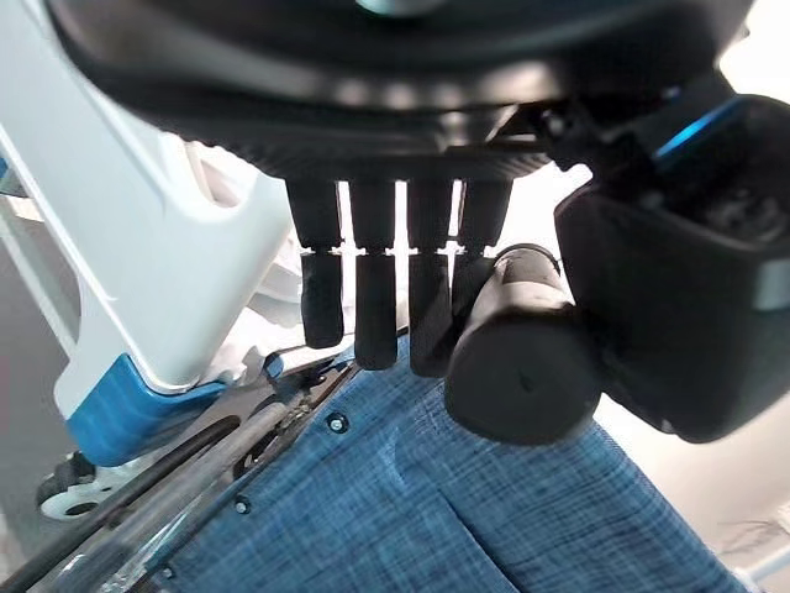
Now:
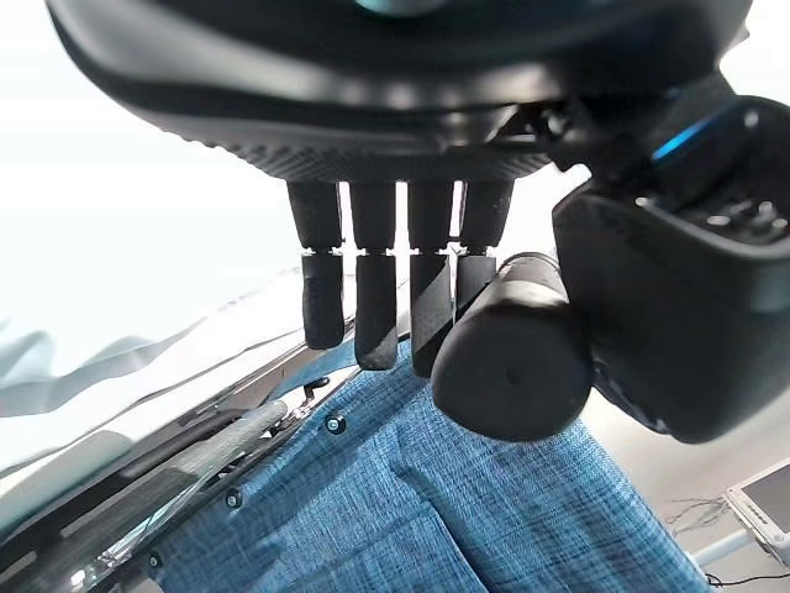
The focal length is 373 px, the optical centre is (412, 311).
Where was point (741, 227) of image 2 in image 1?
on the gripper
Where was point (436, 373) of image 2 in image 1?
on the gripper
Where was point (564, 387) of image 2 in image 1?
on the gripper
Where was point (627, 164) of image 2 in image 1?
on the gripper
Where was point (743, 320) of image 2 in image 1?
on the gripper
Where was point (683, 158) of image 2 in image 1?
on the gripper
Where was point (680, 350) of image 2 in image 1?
on the gripper
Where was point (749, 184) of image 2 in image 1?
on the gripper
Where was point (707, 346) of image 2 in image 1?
on the gripper
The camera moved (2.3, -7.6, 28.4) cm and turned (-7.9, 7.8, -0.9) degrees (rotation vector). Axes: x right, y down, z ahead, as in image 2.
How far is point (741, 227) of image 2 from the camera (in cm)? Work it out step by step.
Match in image 1: it moves with the camera, so can't triangulate
Estimated depth ≈ 4.8 cm
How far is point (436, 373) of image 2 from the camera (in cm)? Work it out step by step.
Match in image 1: it moves with the camera, so can't triangulate
Estimated depth ≈ 7.5 cm
